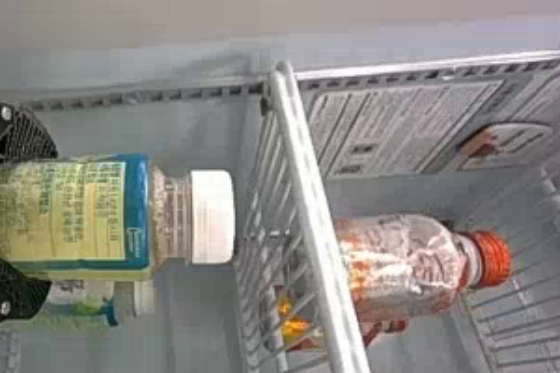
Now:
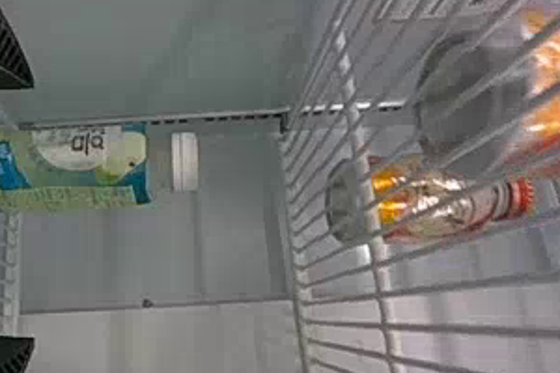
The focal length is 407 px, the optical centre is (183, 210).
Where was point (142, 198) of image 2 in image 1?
[113, 323]
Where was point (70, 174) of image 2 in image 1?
[59, 306]
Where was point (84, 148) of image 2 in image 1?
[70, 288]
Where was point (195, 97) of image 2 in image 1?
hidden
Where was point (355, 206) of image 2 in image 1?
[269, 326]
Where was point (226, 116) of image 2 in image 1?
hidden
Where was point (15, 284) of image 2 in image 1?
out of view
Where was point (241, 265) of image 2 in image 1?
[206, 366]
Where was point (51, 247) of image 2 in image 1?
[46, 353]
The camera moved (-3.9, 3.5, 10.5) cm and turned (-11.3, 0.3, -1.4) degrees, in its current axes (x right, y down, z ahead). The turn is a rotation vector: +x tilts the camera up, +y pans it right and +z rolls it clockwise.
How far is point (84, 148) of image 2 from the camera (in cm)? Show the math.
Same point in image 1: (70, 288)
Lens distortion: small
With the camera's turn undone = (70, 288) rotated by (11.3, -0.3, 1.4) degrees = (69, 204)
Shift in y = 204 - 148 = 56 px
Pixels from centre = 204 - 210 = -6 px
Depth = (focal length · move down - pixels from centre · move ahead) / shift = (407 · 3.5 - (-6) · 10.5) / 56 = (1424.5 - (-63)) / 56 = 1487.5 / 56 = 26.6 cm
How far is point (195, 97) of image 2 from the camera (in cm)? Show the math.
Same point in image 1: hidden, so can't triangulate
Depth ≈ 38.8 cm
